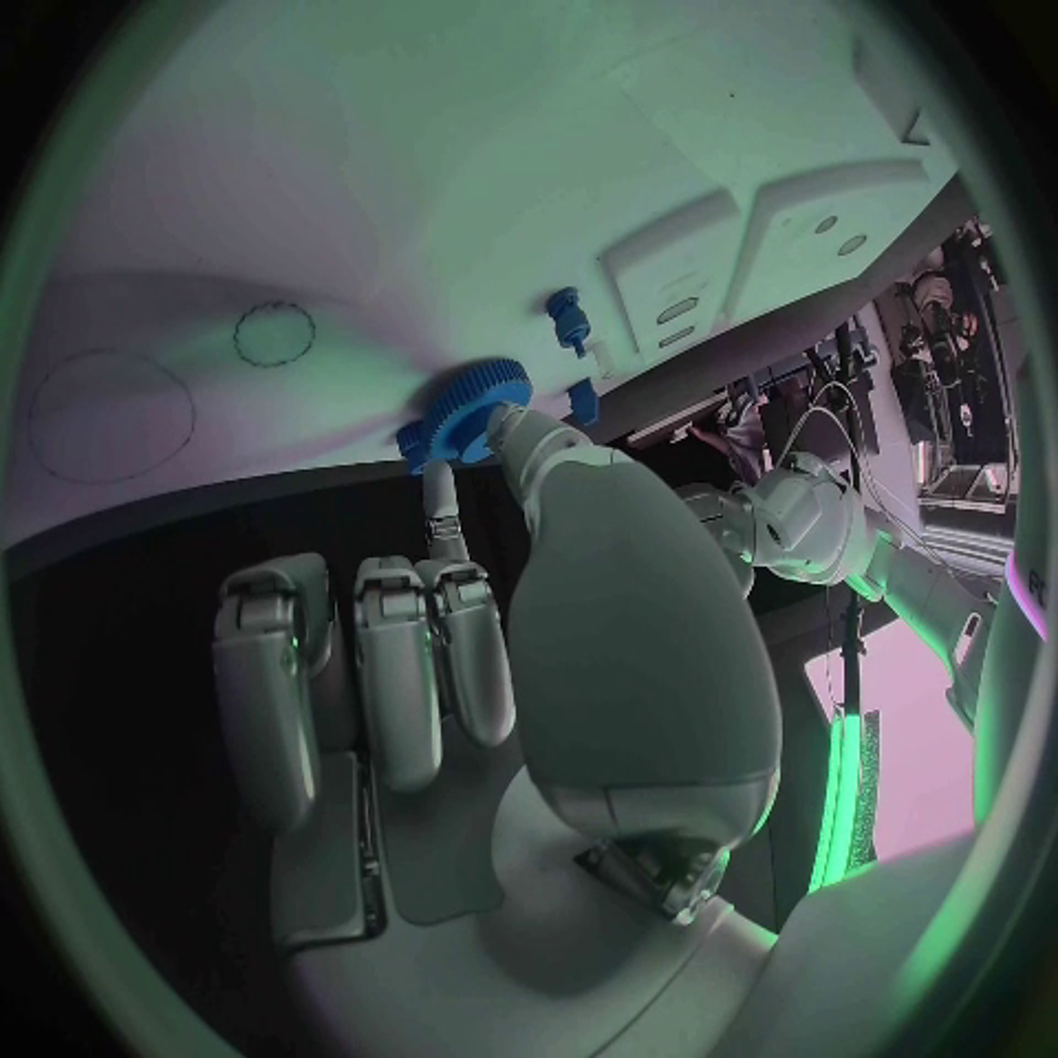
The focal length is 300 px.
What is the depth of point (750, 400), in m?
1.047
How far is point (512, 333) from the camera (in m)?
0.119
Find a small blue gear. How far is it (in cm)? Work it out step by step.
Location: (457, 424)
Opposite edges: (412, 472), (522, 366)
Size in pixels = sqrt((522 - 412)^2 + (472 - 366)^2) = 153 px
Physical size: about 7.6 cm
Distance = focal length * physical size / size in pixels = 300 * 7.6 / 153 = 14.9 cm
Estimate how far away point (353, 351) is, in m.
0.084
